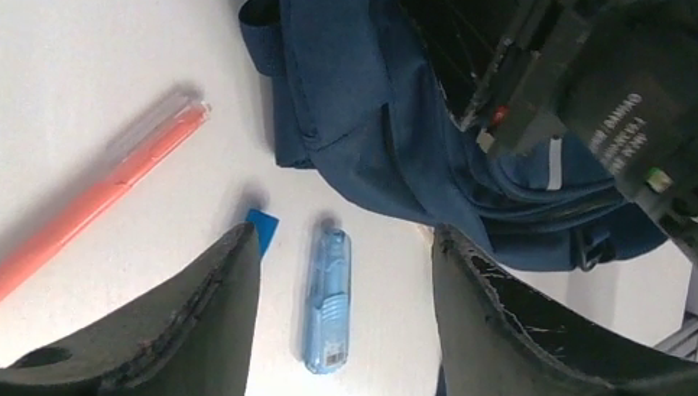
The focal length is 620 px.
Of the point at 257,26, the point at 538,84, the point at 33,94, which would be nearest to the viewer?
the point at 538,84

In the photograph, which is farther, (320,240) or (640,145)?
(320,240)

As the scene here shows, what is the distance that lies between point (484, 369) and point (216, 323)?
42mm

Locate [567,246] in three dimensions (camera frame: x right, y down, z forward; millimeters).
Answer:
(141, 31, 402)

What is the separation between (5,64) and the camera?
23.2cm

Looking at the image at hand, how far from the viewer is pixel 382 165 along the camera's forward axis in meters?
0.311

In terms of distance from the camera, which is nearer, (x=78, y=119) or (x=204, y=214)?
(x=78, y=119)

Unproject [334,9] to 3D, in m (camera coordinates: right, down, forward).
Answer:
(-0.006, -0.078, 0.253)

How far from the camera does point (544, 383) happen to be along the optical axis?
0.207ft

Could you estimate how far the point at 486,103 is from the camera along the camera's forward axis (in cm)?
24.0

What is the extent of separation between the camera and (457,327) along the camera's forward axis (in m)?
0.114

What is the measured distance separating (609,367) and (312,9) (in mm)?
213

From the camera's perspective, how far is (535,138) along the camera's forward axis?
0.741 ft

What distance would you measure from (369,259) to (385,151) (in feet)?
0.327

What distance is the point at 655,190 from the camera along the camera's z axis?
0.189 metres

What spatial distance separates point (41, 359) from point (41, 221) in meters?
0.202

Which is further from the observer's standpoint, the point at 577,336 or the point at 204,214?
the point at 204,214

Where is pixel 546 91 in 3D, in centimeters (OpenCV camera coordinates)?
(6.5, -3.5, 20.2)

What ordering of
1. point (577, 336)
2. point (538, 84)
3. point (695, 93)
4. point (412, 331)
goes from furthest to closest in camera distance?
point (412, 331) → point (538, 84) → point (695, 93) → point (577, 336)

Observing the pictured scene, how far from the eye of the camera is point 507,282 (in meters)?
0.105

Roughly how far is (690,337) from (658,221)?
72.3 centimetres

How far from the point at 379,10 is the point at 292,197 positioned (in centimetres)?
11.5

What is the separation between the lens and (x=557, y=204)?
0.361 m
